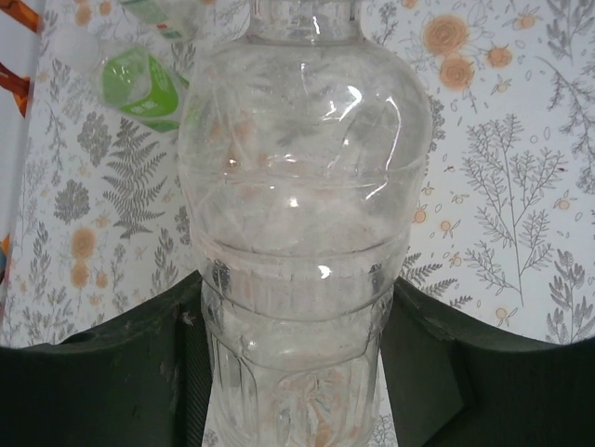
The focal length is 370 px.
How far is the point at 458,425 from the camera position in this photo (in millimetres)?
68

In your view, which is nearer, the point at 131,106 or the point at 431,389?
the point at 431,389

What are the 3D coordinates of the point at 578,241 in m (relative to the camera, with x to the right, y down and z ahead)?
(0.240, 0.015, 0.304)

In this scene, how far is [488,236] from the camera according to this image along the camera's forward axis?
0.326 meters

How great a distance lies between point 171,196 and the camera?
17.11 inches

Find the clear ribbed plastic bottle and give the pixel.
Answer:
(297, 233)

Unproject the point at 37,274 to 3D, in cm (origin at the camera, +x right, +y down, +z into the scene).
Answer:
(-35.0, 6.8, 49.2)

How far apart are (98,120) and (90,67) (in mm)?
199

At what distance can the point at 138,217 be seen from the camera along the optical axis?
447 mm

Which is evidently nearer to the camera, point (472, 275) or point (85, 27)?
point (472, 275)

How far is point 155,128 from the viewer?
0.406 m

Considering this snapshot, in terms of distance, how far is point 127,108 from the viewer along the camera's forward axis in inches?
13.70

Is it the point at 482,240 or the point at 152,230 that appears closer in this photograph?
the point at 482,240

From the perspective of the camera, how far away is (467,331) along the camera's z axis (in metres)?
0.078

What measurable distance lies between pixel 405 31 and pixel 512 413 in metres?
0.391

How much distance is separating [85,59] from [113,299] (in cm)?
27.9

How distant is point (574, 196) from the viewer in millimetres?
308

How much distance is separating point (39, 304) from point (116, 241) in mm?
152
